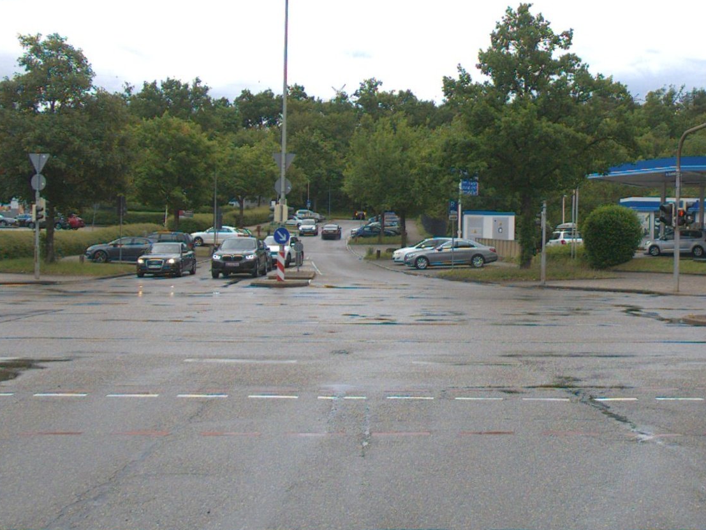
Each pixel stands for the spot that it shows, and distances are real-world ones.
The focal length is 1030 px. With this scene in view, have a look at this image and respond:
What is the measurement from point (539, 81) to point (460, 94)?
3751 millimetres

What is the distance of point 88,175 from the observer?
150 ft

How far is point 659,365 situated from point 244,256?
30.7 meters

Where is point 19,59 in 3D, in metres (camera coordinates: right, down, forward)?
(-14.22, -8.42, 45.74)

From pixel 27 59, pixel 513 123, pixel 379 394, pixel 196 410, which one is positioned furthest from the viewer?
pixel 27 59

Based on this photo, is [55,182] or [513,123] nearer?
[513,123]

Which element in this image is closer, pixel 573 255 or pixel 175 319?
pixel 175 319

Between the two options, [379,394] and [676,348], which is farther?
[676,348]

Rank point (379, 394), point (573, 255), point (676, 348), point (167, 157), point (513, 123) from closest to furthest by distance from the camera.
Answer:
point (379, 394), point (676, 348), point (513, 123), point (573, 255), point (167, 157)

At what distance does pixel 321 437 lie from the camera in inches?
324

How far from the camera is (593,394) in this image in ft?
35.0

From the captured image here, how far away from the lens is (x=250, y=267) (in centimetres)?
4264

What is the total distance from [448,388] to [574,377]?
1741mm

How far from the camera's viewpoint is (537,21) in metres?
45.0

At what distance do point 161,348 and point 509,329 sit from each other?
22.0ft

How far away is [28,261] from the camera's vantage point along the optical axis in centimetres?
4591

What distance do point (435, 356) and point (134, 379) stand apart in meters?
4.26

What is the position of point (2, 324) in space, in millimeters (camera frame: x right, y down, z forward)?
(-6254, 995, 19271)

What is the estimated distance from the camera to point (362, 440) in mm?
8185

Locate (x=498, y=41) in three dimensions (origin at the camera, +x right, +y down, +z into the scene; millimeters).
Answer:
(6486, -9520, 45428)

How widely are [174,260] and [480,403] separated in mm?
36593

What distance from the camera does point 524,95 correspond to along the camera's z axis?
149 ft

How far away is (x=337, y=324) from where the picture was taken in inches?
784
